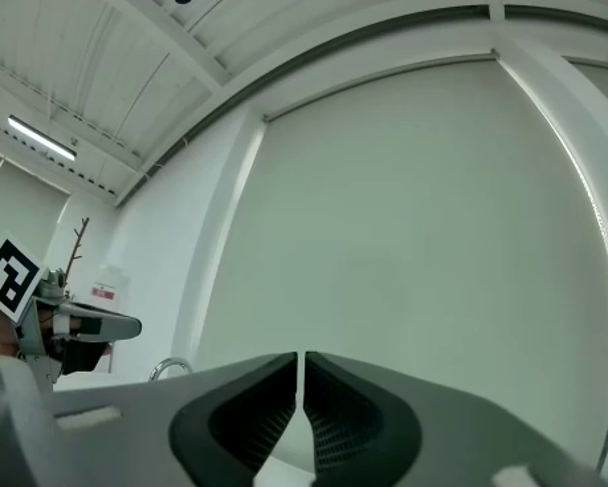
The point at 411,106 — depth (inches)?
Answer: ~31.1 in
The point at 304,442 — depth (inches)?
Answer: ~17.3 in
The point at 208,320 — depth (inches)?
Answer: ~32.9 in
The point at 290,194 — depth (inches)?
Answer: ~35.9 in
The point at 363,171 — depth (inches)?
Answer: ~29.9 in
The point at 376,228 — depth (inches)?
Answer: ~24.9 in
